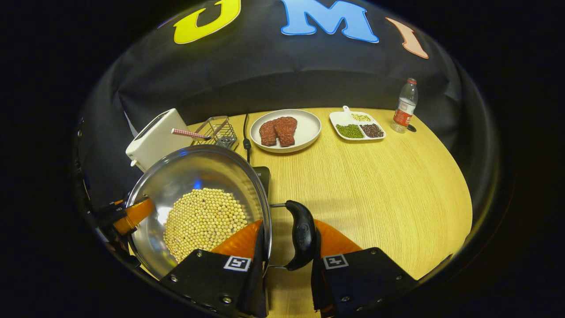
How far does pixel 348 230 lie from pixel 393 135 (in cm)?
36.2

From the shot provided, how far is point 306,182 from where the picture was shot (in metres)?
0.29

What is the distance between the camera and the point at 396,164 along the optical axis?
27.9 centimetres

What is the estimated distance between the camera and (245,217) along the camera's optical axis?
0.17 meters

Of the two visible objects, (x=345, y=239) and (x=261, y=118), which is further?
(x=261, y=118)

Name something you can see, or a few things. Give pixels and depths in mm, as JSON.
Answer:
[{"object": "round wooden table", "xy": [375, 186], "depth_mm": 254}, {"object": "black cloth wall", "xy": [282, 80], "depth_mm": 412}]

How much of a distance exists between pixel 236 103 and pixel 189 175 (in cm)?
40.1

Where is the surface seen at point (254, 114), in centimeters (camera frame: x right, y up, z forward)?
(-11.6, 21.1, 51.9)

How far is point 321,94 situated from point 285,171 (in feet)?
1.17

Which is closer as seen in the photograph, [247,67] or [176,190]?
[176,190]

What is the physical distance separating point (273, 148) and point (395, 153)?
1.086 ft

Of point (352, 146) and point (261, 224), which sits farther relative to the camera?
point (352, 146)

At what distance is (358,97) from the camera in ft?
1.45

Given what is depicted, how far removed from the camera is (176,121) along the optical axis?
0.34 m

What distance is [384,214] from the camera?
206 mm

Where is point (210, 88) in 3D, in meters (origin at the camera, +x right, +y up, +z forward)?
(-0.280, 0.319, 0.427)

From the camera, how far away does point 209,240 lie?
0.15 meters

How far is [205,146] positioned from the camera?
7.48 inches
